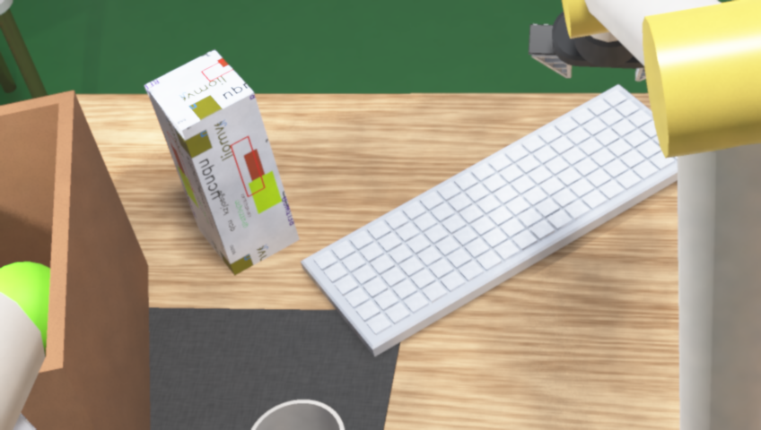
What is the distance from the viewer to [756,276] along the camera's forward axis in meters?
0.615

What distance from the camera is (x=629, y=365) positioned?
4.007ft

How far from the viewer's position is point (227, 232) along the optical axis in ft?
4.369

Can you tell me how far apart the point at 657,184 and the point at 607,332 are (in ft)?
0.542

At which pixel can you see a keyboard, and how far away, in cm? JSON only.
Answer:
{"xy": [493, 219], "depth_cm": 133.5}

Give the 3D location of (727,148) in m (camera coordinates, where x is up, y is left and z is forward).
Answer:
(0.024, -0.127, 0.545)

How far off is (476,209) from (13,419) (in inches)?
25.15

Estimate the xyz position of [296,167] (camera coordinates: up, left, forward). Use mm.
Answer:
(46, 82, 1456)

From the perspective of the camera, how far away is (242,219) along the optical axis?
1332 millimetres

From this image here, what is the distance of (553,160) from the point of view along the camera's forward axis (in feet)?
4.506

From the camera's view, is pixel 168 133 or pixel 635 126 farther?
pixel 635 126

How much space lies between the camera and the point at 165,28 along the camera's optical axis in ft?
10.316

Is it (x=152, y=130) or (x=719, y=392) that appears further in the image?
(x=152, y=130)

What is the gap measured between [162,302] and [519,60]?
1631 mm

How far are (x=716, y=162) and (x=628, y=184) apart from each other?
788 mm

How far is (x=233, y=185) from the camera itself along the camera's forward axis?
51.33 inches

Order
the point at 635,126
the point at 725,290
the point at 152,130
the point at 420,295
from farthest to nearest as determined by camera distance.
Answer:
1. the point at 152,130
2. the point at 635,126
3. the point at 420,295
4. the point at 725,290

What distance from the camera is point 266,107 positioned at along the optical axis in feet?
5.010
